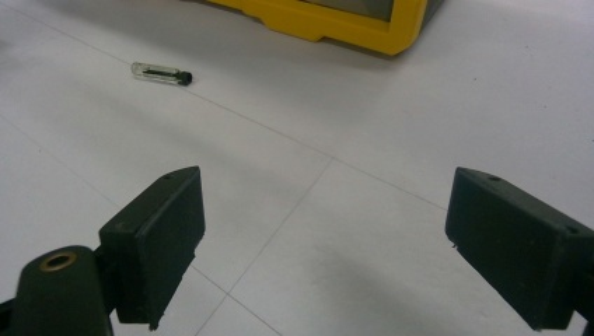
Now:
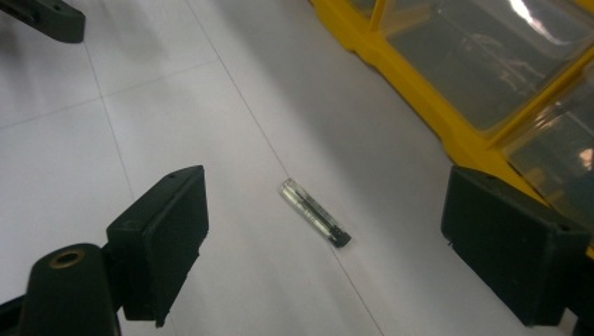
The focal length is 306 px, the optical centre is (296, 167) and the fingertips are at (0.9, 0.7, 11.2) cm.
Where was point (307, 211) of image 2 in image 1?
[155, 77]
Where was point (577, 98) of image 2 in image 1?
out of view
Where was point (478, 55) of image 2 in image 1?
out of view
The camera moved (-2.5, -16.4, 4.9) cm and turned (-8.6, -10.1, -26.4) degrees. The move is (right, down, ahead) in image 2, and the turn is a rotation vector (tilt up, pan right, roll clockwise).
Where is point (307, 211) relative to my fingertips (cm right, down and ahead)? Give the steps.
Match in image 1: (155, 77)
Lens distortion: small
With the camera's turn undone = (155, 77) rotated by (8.6, 10.1, 26.4) degrees = (272, -12)
Parallax in y = -12 - 211 = -223 px
Pixels from centre = -12 - 167 = -179 px
Depth = (focal length × move down - pixels from centre × move ahead) / parallax = (306 × (-16.4) - (-179) × 4.9) / (-223) = (-5018.4 - (-877.1)) / (-223) = -4141.3 / (-223) = 18.6 cm
Right of the camera = (x - centre x) × depth / focal length = (307 - 296) × 18.6 / 306 = 0.7 cm
Down from the camera = (y - centre y) × depth / focal length = (211 - 167) × 18.6 / 306 = 2.7 cm
From the fingertips = (right, down, depth) - fingertips = (0.7, 2.7, 18.6) - (0.9, 0.7, 11.2) = (-0.2, 2.0, 7.4) cm
Between the fingers? no
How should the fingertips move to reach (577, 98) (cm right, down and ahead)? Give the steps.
Match in image 1: out of view, so can't triangulate
Depth ≈ 13.5 cm
Right of the camera ≈ 12.6 cm
Down from the camera ≈ -3.1 cm
From the fingertips = (right, down, depth) - fingertips = (12.6, -3.1, 13.5) - (0.9, 0.7, 11.2) = (11.7, -3.8, 2.3) cm
Between the fingers? no
